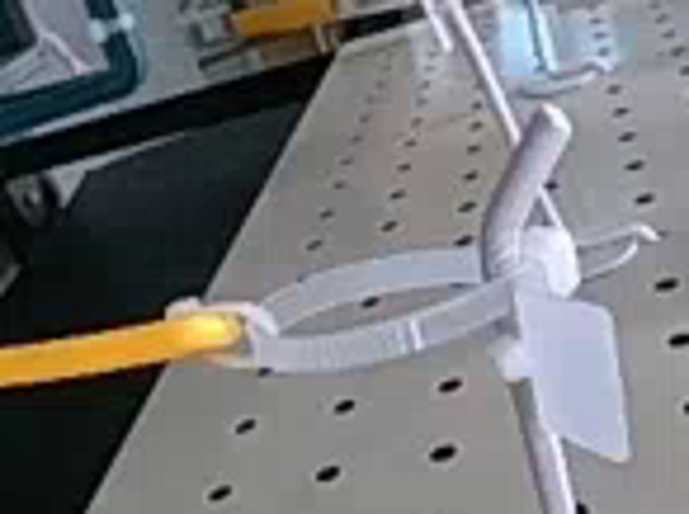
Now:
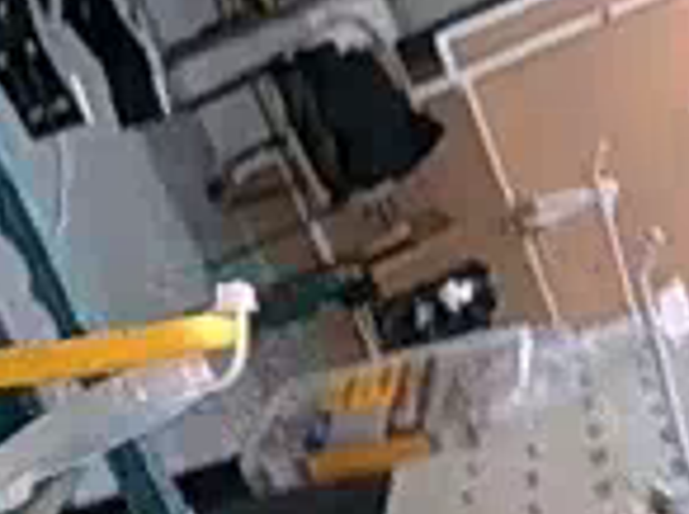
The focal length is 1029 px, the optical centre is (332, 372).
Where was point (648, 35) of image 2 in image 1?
out of view
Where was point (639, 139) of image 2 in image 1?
out of view
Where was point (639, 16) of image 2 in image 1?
out of view
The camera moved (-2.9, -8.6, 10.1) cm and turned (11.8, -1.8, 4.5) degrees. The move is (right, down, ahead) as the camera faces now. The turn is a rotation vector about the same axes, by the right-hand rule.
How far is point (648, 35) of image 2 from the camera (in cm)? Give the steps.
Match in image 1: out of view, so can't triangulate
Estimated depth ≈ 353.0 cm
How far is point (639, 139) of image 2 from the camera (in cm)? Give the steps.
Match in image 1: out of view, so can't triangulate
Estimated depth ≈ 362.3 cm
